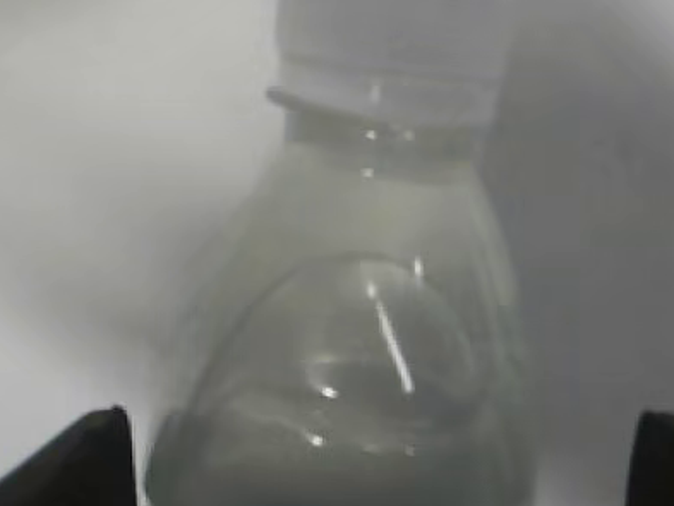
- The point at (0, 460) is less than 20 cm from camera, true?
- Yep
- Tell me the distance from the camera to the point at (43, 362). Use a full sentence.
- The z-distance from the camera to the point at (43, 362) is 16.6 cm.
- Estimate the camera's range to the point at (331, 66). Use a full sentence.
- Seen from the camera, the point at (331, 66) lies at a depth of 14.5 cm.
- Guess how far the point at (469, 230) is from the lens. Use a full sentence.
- From the viewpoint of this photo, the point at (469, 230) is 15.2 cm away.
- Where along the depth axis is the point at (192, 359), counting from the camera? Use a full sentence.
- Relative to the camera, the point at (192, 359) sits at a depth of 16.1 cm.
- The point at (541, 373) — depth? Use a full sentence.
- In this image, the depth of the point at (541, 373) is roughly 15.9 cm.
